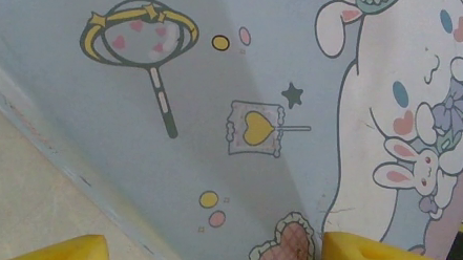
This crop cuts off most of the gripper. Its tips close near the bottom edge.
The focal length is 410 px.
### To aim straight at the pale blue rectangular tin near 194,59, how far up or down in the gripper's frame should the gripper travel (centimetres)? No need to be exact.
Up 4 centimetres

